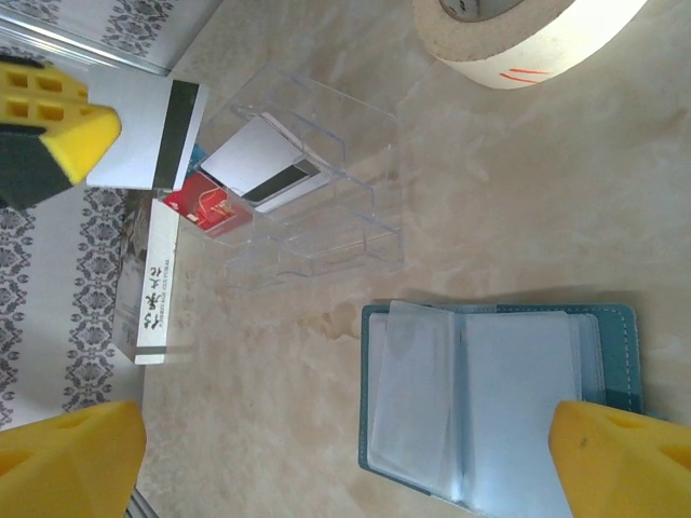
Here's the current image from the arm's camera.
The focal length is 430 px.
- the spot at (x=111, y=199) depth: 744 mm.
- the spot at (x=368, y=357) depth: 271 mm.
- the spot at (x=648, y=301) depth: 164 mm.
- the spot at (x=397, y=260) depth: 272 mm.
- the spot at (x=56, y=288) depth: 683 mm.
- the spot at (x=255, y=142) depth: 252 mm.
